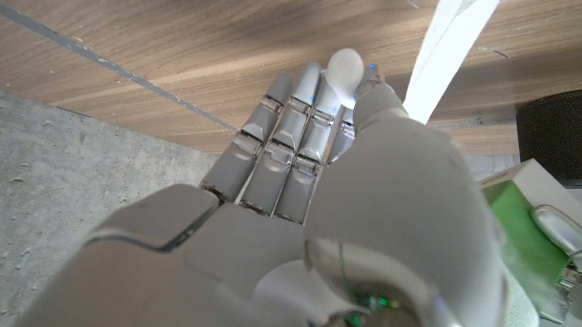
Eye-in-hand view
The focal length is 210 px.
**The spot at (452, 16) vs the spot at (173, 170): is the first one farther from the camera?**
No

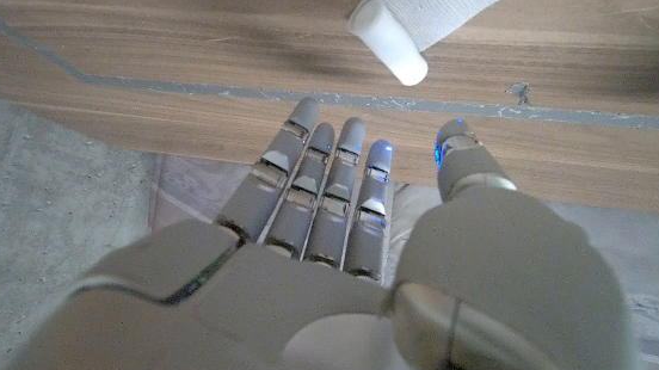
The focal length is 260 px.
**The spot at (203, 6) vs the spot at (68, 208): is the first one farther from the camera?**
No

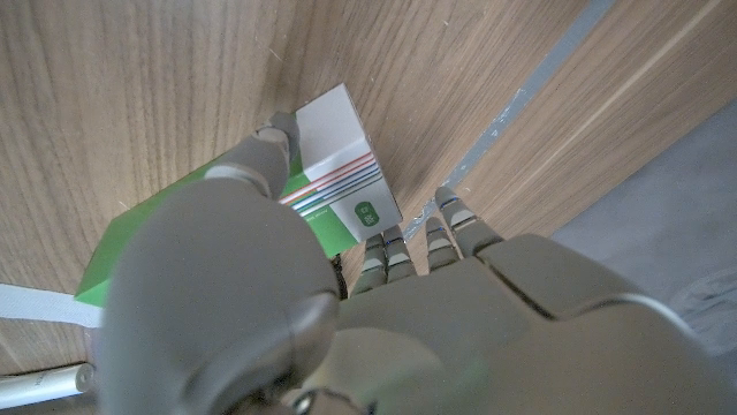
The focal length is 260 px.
**The spot at (651, 288) vs the spot at (408, 155): is the first one farther from the camera?**
Yes

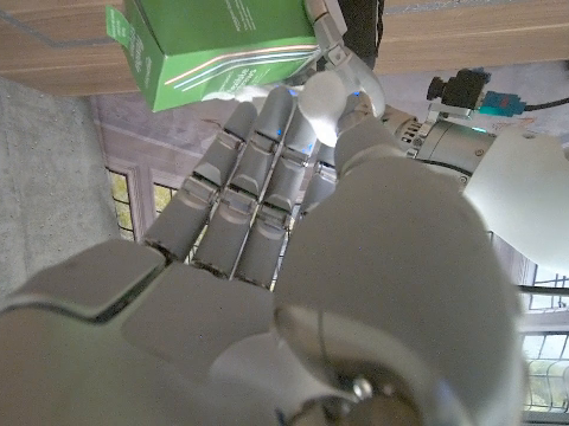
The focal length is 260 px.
**The spot at (470, 162) vs the spot at (50, 69): is the first one farther from the camera?**
No

